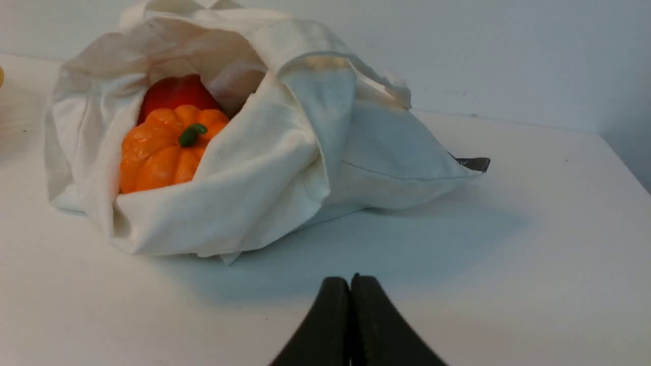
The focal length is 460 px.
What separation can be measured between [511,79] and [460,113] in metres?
0.063

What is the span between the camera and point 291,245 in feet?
1.081

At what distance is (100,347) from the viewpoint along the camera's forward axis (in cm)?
25.3

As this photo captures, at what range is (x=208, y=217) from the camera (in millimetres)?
238

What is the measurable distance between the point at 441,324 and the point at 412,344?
0.688 ft

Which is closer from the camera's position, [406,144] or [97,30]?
[406,144]

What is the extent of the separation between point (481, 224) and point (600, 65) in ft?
0.801

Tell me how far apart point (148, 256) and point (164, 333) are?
6.8 centimetres

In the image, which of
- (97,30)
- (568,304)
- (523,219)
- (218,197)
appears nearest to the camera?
(218,197)

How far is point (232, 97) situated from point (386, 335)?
0.850 ft

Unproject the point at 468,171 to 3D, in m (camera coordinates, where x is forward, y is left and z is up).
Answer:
(0.329, -0.095, 0.014)

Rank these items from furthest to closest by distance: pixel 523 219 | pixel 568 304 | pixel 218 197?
pixel 523 219 → pixel 568 304 → pixel 218 197

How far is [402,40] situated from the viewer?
48.5 cm

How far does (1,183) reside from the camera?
0.367 metres

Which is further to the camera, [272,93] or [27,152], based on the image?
[27,152]

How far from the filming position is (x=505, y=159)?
44.5 centimetres

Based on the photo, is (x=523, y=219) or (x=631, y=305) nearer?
(x=631, y=305)

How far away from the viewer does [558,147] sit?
47.1 cm

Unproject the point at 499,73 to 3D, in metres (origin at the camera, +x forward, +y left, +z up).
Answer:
(0.489, -0.173, 0.124)

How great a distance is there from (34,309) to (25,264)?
4.3 cm

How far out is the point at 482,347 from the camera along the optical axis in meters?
0.267

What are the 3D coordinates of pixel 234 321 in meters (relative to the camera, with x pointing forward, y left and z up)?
(0.273, 0.059, -0.077)

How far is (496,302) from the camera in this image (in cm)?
29.6
